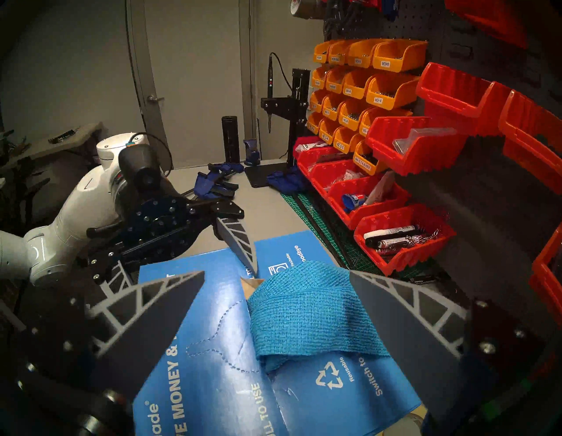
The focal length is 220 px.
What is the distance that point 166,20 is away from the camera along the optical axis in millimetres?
1474

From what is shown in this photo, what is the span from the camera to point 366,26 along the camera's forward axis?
48.8cm

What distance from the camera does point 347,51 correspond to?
48.6 centimetres

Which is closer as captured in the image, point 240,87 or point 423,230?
point 423,230

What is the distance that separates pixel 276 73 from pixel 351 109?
1.173m

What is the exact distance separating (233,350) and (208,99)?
7.727 feet

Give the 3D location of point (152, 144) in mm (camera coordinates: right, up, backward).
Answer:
(-1299, 751, -2090)

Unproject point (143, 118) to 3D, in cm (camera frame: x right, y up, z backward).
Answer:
(-133.0, 96.7, -193.7)

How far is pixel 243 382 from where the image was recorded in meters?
0.122

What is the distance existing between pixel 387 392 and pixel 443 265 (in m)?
0.388

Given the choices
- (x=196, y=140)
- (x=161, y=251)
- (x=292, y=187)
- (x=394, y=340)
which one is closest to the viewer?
(x=394, y=340)

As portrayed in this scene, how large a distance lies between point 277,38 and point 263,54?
39.1cm

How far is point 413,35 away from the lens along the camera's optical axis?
14.51 inches

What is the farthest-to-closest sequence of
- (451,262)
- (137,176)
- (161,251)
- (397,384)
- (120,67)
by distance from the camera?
(120,67) > (451,262) > (161,251) > (137,176) > (397,384)

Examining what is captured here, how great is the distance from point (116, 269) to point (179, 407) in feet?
0.371

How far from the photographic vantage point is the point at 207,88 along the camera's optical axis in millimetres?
1956

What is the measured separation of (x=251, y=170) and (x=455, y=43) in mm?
721

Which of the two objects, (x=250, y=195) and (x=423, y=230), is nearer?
(x=423, y=230)

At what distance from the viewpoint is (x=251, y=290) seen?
17.5 centimetres

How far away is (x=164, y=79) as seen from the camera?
1790 mm

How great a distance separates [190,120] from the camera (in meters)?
2.100

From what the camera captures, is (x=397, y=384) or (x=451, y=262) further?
(x=451, y=262)

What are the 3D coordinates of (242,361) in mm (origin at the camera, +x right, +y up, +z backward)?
(-23, -95, -131)
